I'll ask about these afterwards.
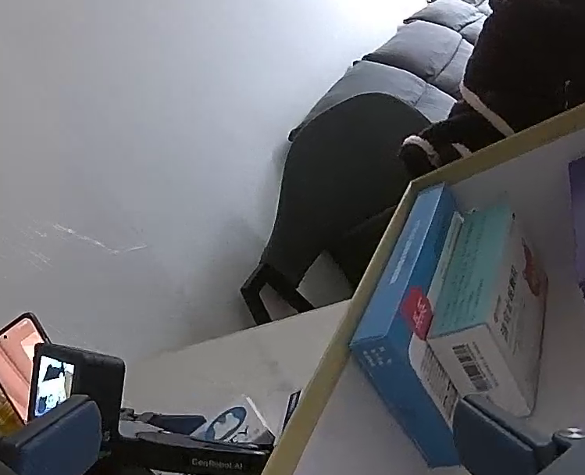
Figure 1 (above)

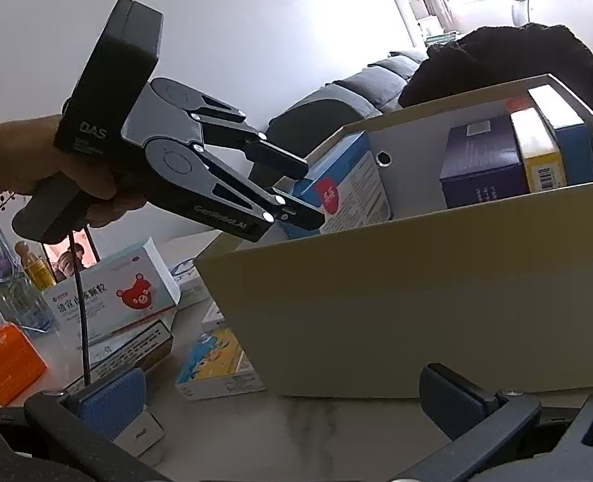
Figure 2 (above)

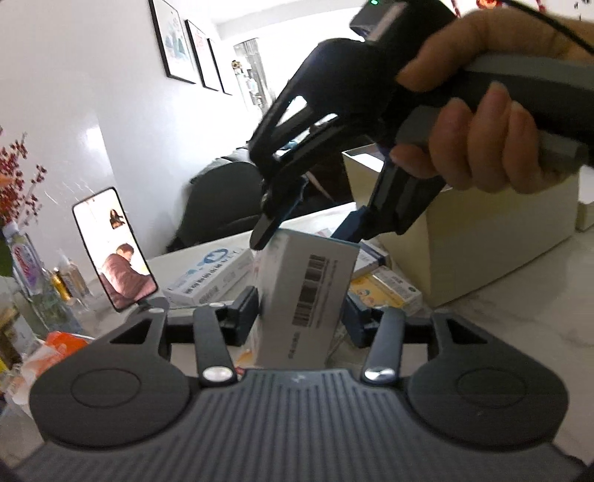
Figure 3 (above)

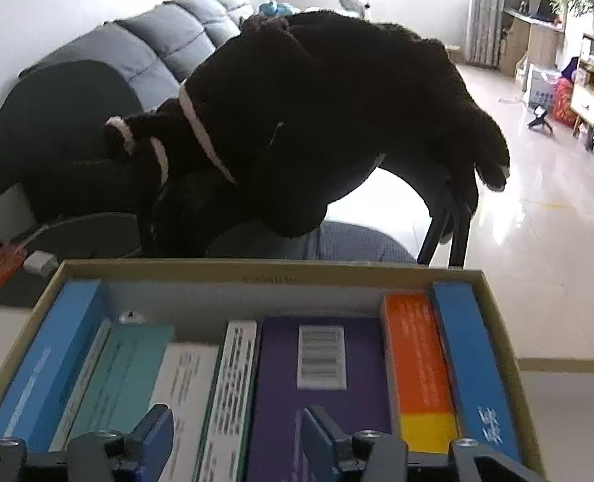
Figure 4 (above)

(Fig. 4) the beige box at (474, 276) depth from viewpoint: 22cm
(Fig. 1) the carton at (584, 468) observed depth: 8cm
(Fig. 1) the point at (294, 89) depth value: 164cm
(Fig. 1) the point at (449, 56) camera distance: 204cm
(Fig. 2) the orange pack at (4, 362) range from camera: 44cm
